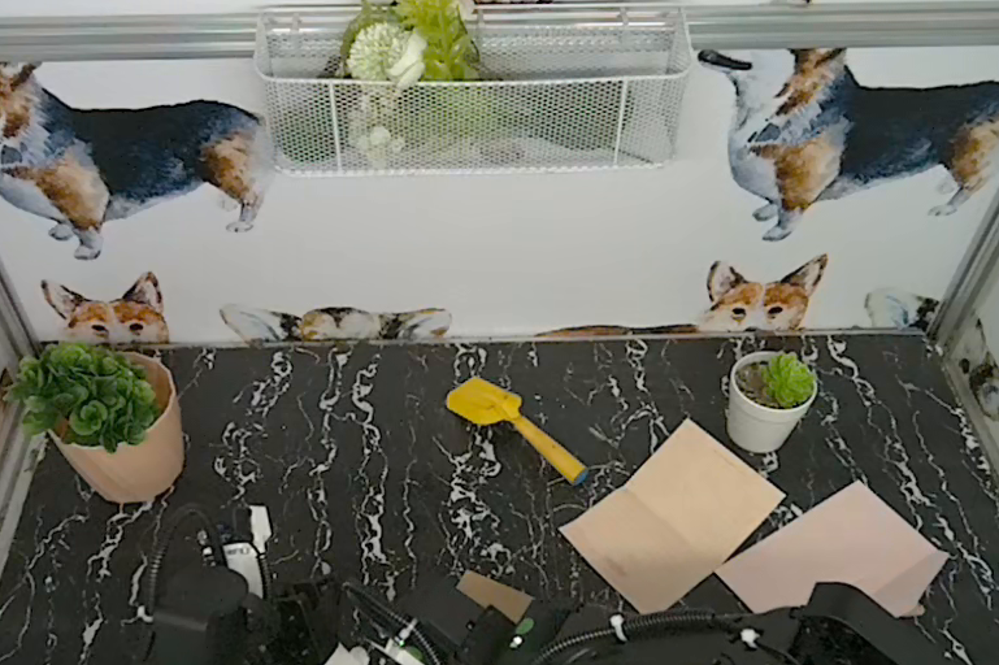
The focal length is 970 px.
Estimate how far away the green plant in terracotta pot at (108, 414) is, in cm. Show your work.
Edges: (40, 347), (175, 481)
Actual span ≈ 18.9 cm
Span in pixels = √((175 - 40)² + (481 - 347)²) = 190 px
Depth = focal length · actual span / span in pixels = 970 · 18.9 / 190 = 96.5 cm
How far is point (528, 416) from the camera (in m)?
1.15
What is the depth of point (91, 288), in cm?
120.5
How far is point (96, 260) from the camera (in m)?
1.17
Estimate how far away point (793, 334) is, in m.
1.28
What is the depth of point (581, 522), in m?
1.07
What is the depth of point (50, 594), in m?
1.01
